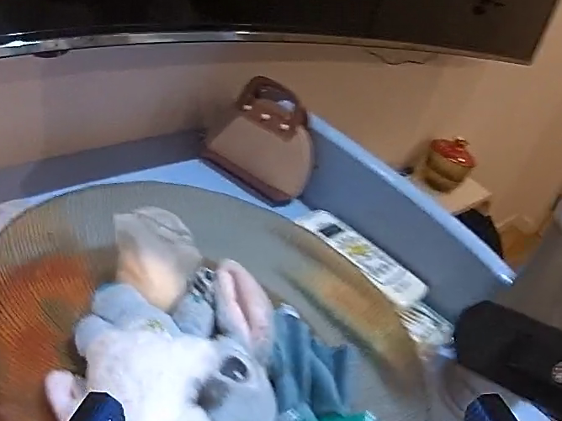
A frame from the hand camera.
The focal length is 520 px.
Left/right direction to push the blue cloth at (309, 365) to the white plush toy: left.
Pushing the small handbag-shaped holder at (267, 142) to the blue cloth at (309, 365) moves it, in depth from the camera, closer
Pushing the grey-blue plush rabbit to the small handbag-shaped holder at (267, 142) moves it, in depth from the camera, farther
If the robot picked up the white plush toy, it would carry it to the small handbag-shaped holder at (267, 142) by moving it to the right in the frame.
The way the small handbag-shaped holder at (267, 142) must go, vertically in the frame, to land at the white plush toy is down.
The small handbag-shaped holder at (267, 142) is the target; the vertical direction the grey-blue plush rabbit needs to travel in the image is up.
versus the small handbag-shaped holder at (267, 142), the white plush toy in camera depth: closer
